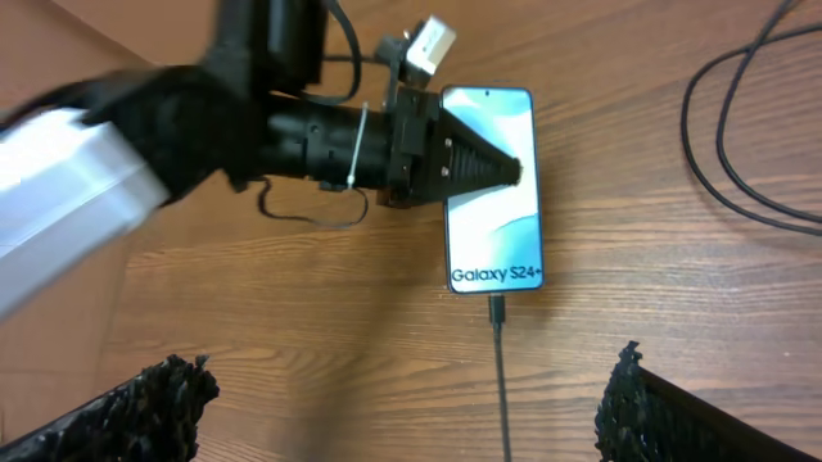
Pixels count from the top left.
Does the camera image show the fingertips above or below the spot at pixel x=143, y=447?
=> The fingertips appear above the spot at pixel x=143, y=447 in the camera image.
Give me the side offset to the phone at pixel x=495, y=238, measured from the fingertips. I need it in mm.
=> About 65 mm right, I think.
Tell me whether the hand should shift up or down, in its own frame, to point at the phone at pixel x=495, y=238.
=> Move down.
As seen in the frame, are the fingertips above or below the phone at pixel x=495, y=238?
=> The fingertips appear below the phone at pixel x=495, y=238 in the frame.
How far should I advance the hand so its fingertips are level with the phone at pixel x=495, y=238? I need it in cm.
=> Around 21.2 cm to go.
